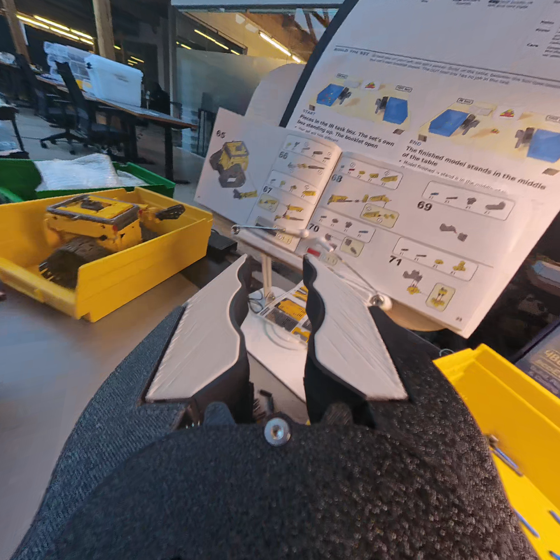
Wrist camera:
Tell me the distance from the camera to the open instruction booklet at x=363, y=212.
Answer:
Approximately 25.6 cm
Tell me the distance from the camera to the printed sheet at x=454, y=106.
Answer:
Approximately 22.9 cm
Tell me the distance from the camera to the green bin at x=18, y=178.
Answer:
Approximately 52.4 cm
Tell me the distance from the camera to the surface at x=184, y=66.
Answer:
Approximately 478.2 cm
Tell me the distance from the camera to the surface at x=257, y=1.
Answer:
Approximately 345.4 cm
Tell me the distance from the camera to the surface at x=8, y=531.
Answer:
Approximately 17.2 cm
In this picture, how far from the camera is the surface at x=90, y=387?
Answer:
Approximately 26.4 cm
Depth to the surface at x=352, y=105, please.
Answer:
Approximately 26.6 cm
